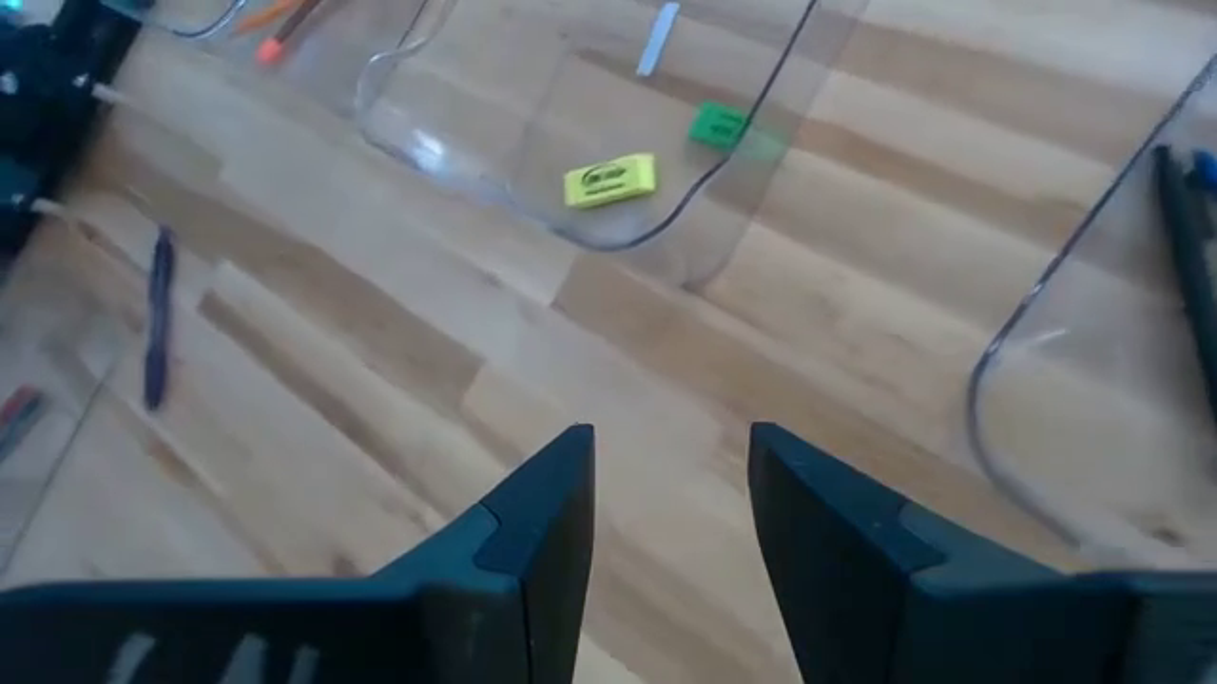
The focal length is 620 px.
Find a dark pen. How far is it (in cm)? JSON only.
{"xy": [162, 253], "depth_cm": 45.6}
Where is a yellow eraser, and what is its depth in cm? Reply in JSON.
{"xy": [611, 181], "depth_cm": 33.4}
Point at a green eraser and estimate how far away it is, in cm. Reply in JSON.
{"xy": [715, 130], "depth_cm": 32.1}
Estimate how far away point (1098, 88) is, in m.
0.271
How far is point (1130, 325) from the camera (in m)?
0.254
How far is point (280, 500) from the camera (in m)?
0.384
